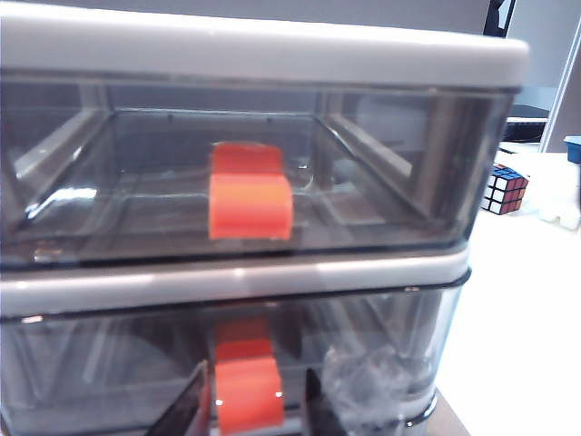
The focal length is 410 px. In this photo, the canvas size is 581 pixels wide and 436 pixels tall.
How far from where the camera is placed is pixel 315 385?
0.287ft

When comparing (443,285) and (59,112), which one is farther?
(443,285)

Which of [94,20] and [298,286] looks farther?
[298,286]

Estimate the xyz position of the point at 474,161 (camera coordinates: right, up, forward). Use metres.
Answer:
(0.048, 0.016, 0.113)

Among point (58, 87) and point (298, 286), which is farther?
point (298, 286)

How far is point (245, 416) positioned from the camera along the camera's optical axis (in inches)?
3.75

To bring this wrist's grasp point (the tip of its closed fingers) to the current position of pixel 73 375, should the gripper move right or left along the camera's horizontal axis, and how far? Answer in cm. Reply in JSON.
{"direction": "left", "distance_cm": 5.2}

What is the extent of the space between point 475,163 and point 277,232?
6.1 cm

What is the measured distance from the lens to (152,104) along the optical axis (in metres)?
0.090

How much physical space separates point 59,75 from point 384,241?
0.292 ft

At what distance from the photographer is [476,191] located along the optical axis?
0.389ft

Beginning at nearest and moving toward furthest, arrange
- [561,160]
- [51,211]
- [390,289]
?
[51,211] < [390,289] < [561,160]

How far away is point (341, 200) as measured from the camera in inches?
4.58

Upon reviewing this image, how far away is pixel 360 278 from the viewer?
0.383 ft

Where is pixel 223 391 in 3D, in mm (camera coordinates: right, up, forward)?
(-18, -41, 99)

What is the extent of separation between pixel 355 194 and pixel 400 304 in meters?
0.038

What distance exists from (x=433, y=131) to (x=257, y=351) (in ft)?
0.246

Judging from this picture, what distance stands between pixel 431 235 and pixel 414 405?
0.064m

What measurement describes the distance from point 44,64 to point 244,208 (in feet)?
0.156

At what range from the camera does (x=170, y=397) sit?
12.0 cm

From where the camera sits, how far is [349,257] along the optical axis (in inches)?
4.57

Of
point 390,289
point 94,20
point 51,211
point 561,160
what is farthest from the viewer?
point 561,160

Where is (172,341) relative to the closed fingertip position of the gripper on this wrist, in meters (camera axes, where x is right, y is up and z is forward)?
(-0.025, 0.005, 0.017)

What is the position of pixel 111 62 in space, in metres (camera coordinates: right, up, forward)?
(-0.036, 0.030, 0.080)

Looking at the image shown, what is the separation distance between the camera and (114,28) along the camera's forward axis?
0.254ft

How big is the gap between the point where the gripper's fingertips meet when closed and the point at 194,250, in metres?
0.036
